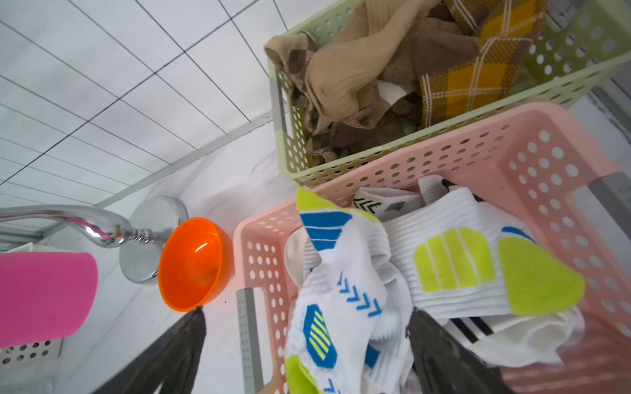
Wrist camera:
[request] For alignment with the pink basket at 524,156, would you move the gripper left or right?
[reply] Right, judging by the image.
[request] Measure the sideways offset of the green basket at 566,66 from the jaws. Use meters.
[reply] Just about 0.241 meters to the right.
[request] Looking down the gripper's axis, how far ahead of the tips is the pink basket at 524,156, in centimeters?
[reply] 12.8 centimeters more.
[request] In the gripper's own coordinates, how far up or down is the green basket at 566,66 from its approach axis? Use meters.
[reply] Shift 0.098 meters up.
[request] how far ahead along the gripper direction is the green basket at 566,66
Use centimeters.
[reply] Estimated 17.4 centimeters.
